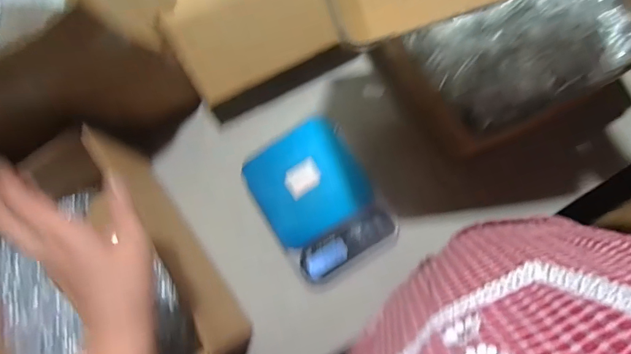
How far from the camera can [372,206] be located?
502 mm

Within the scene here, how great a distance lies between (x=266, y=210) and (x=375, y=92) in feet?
0.725

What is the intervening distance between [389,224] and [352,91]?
19.5 centimetres

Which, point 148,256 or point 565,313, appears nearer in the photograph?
point 565,313

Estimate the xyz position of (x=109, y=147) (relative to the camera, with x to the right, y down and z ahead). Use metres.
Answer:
(-0.249, -0.036, 0.480)

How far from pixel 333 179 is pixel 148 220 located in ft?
0.732

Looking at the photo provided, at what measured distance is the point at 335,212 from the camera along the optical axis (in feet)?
1.666

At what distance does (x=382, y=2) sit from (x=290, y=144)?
0.775ft

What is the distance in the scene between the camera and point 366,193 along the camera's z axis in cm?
50.2

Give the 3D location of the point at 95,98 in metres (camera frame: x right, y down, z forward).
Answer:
(-0.276, -0.099, 0.498)

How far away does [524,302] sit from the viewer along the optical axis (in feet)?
0.828

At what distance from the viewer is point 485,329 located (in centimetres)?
24.5

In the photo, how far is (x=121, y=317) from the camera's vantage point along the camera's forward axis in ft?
0.964

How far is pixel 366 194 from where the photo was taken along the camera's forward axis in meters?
0.502

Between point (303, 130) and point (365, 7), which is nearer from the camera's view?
point (365, 7)

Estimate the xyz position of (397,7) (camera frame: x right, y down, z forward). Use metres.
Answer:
(0.072, -0.150, 0.333)

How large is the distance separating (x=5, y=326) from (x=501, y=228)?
0.594 meters

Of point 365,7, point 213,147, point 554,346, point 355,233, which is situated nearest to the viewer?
point 554,346

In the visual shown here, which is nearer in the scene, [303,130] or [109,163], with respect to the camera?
[109,163]

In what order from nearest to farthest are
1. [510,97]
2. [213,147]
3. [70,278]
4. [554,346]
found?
[554,346]
[70,278]
[510,97]
[213,147]

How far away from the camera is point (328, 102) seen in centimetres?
55.5

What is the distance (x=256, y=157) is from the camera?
524 mm

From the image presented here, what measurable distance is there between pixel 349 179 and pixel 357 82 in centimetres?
14.6
